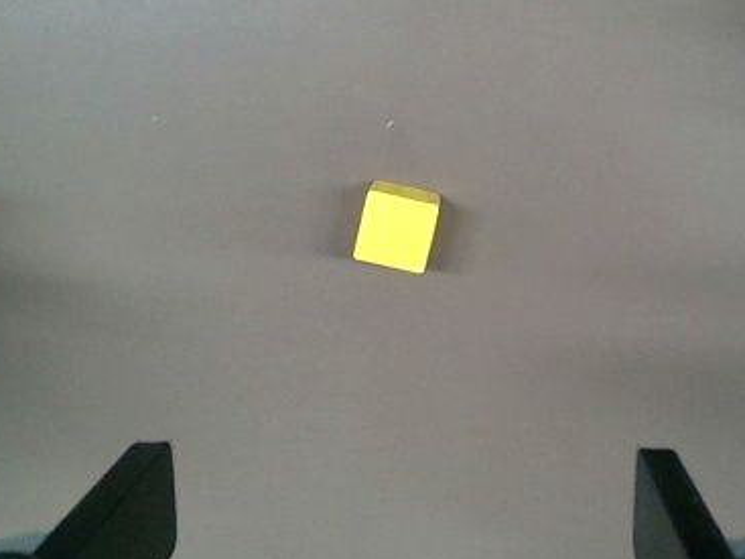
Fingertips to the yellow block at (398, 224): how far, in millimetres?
Approx. 373 millimetres
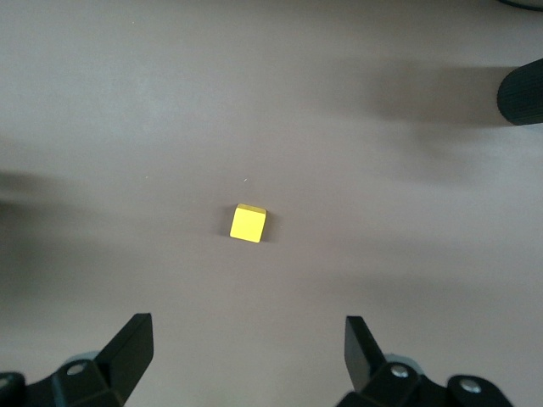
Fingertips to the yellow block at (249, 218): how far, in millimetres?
Approx. 373 millimetres
